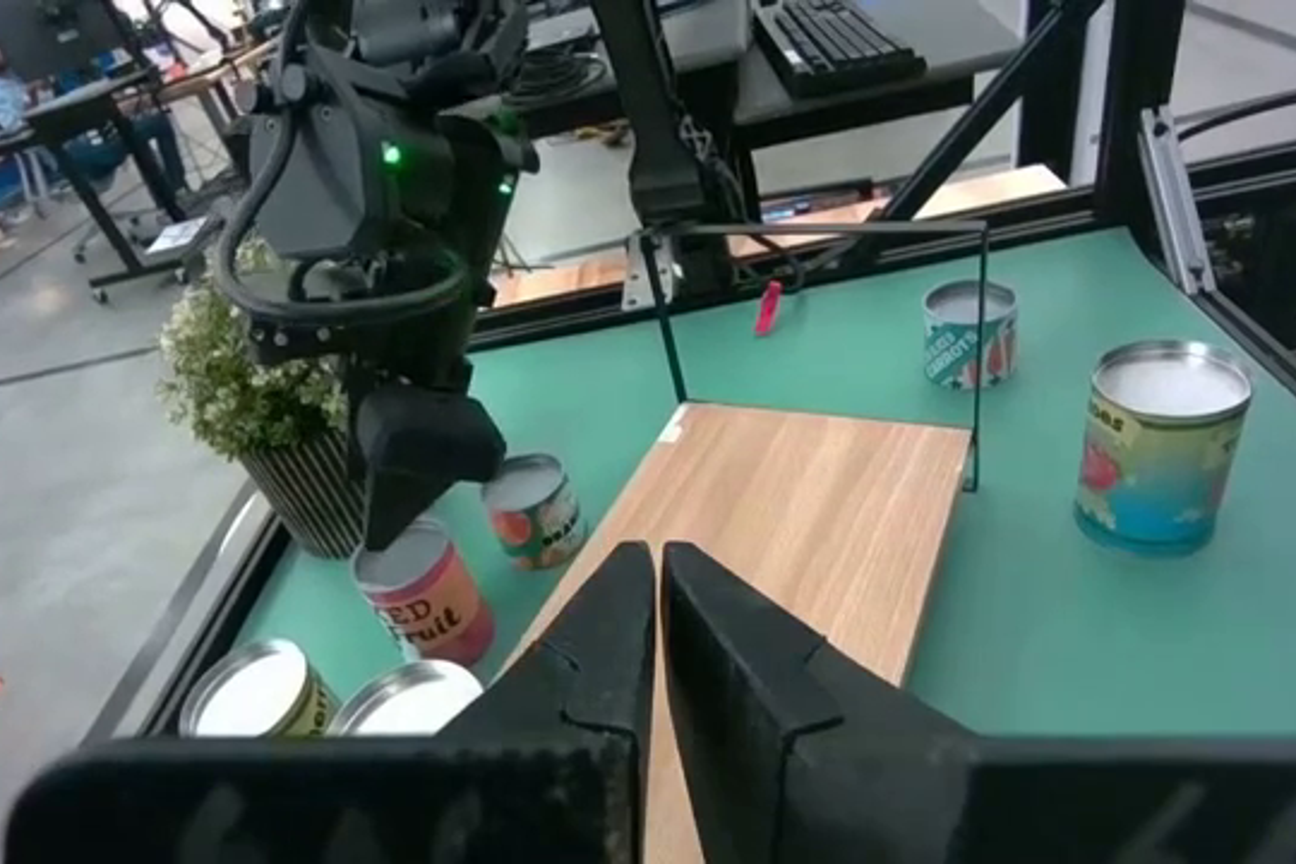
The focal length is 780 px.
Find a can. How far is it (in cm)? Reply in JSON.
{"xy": [1167, 385], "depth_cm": 38.6}
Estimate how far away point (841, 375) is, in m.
0.621
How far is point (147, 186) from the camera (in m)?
4.508
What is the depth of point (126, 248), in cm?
430.5
